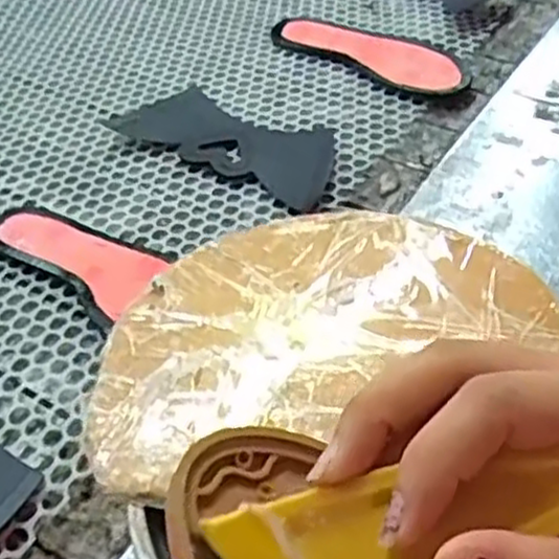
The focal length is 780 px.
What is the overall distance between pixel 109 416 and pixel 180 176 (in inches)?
12.31

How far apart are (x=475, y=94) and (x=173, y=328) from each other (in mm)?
418

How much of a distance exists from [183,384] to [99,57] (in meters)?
0.53

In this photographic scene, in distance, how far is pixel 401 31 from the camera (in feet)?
2.62

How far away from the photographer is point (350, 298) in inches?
16.63

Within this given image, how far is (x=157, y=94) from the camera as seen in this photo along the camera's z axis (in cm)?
75.9

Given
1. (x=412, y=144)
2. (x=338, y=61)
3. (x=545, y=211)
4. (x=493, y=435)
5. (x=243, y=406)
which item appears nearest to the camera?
(x=493, y=435)

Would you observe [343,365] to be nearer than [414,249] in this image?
Yes

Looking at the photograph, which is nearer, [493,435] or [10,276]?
[493,435]

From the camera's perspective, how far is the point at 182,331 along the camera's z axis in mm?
416

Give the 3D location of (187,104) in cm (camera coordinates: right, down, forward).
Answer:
(-8.6, -16.5, 72.7)

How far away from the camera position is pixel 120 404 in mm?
391

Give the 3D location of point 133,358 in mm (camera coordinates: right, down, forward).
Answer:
(-74, 40, 408)

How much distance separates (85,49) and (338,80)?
284 millimetres

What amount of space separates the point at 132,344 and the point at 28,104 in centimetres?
43.6

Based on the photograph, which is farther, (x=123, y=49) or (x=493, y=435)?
(x=123, y=49)

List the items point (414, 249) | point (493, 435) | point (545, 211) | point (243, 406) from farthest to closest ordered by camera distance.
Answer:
point (545, 211)
point (414, 249)
point (243, 406)
point (493, 435)

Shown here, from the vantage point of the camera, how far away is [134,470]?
0.37 meters

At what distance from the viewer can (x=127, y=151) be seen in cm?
69.1

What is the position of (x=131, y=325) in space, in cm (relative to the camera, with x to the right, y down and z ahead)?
(-7.8, 2.3, 42.3)

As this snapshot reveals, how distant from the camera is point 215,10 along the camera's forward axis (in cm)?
85.9

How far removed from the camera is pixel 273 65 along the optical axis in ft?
2.54

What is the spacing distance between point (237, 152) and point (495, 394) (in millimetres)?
502
